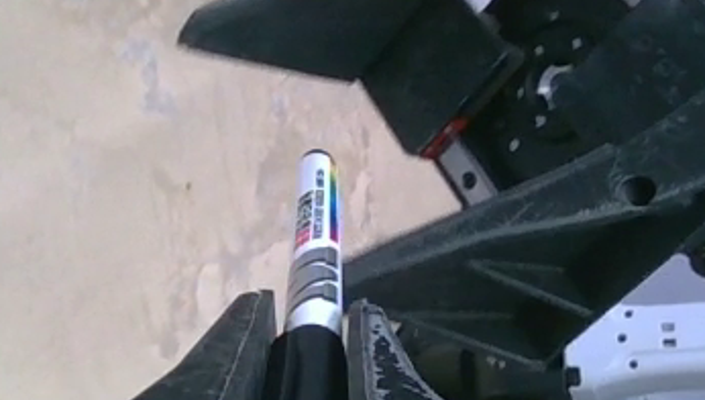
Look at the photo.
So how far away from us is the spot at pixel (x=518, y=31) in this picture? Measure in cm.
28.6 cm.

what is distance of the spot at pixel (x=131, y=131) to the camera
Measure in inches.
23.2 in.

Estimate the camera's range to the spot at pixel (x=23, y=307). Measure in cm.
50.0 cm.

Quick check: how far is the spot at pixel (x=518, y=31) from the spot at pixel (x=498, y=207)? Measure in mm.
94 mm.

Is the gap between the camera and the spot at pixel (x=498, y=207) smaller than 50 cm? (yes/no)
Yes.

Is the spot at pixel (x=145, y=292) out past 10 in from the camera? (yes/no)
Yes.

